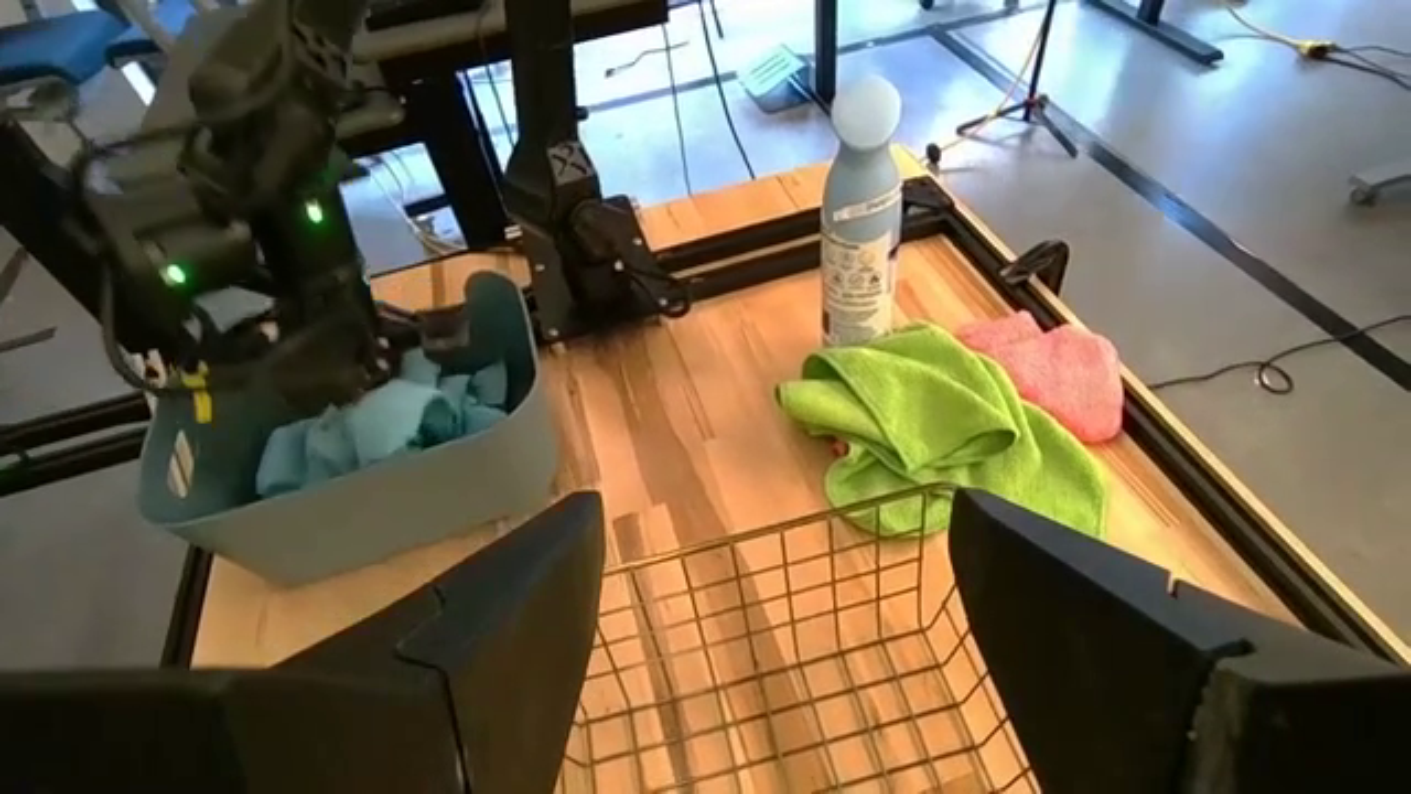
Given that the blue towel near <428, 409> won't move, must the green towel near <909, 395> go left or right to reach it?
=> left
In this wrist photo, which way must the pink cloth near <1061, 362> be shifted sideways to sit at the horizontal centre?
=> left
